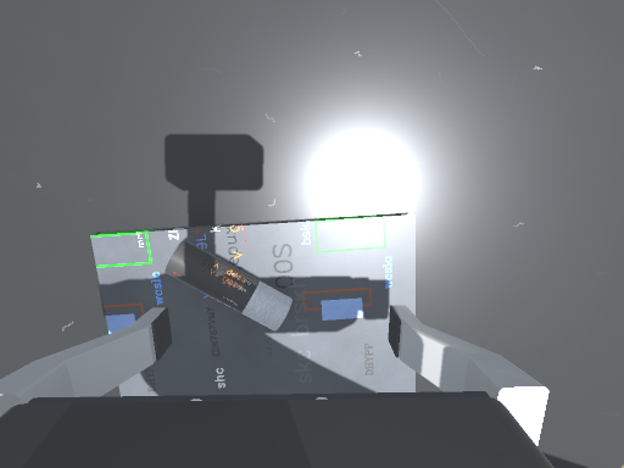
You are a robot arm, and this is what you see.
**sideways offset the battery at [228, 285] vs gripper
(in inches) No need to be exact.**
left by 1 inch

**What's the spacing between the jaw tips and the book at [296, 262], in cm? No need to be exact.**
5 centimetres

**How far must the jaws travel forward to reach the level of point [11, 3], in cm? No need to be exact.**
6 centimetres

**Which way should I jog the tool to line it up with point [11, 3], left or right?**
left

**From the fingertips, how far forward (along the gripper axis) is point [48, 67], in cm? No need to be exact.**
6 centimetres

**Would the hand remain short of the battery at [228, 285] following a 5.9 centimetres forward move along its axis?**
no

